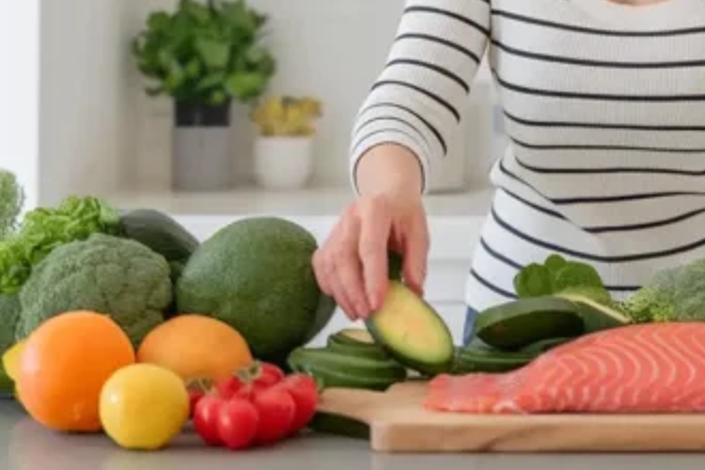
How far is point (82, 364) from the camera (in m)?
1.484
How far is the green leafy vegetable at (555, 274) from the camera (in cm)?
176.4
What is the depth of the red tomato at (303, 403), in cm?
148.8
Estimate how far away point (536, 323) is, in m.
1.645
